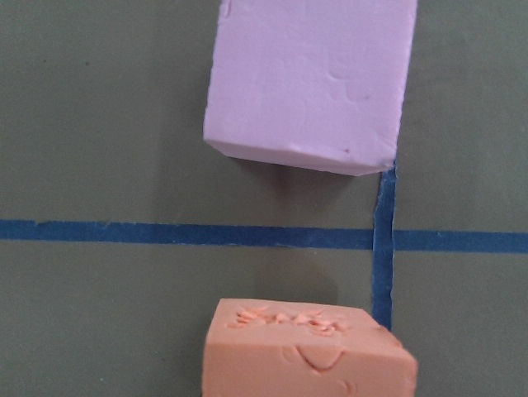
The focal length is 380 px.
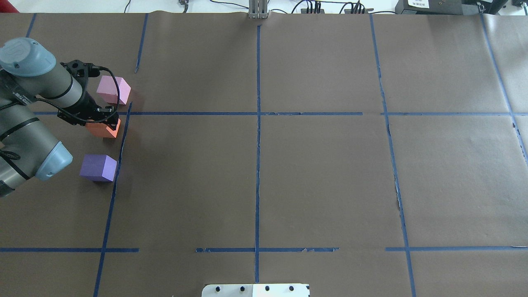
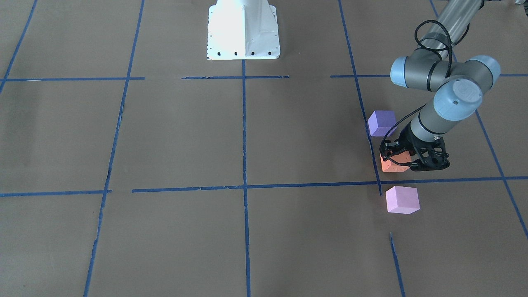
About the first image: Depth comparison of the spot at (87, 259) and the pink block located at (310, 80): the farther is the spot at (87, 259).
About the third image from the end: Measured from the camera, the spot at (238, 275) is 0.183 m away.
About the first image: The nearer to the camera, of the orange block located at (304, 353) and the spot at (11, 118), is the orange block located at (304, 353).
